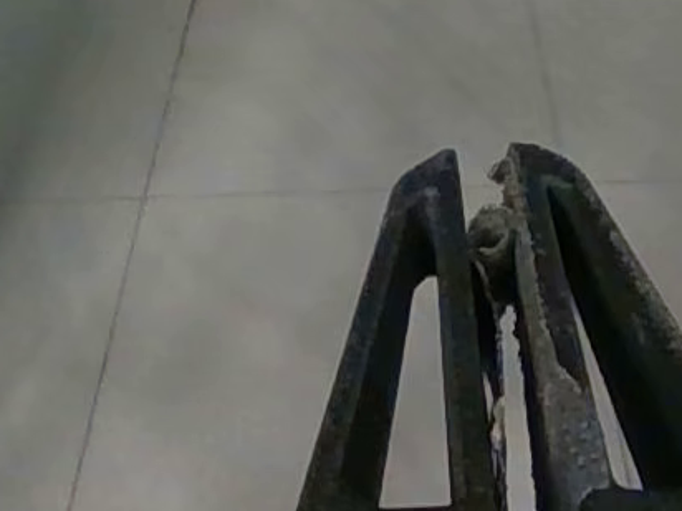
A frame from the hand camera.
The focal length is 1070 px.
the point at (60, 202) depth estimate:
1.38 metres.
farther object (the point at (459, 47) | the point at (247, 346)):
The point at (459, 47).
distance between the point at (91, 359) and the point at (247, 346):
0.17 metres.
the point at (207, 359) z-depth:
1.20 metres.
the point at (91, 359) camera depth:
1.21 metres.
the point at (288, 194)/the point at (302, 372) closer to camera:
The point at (302, 372).
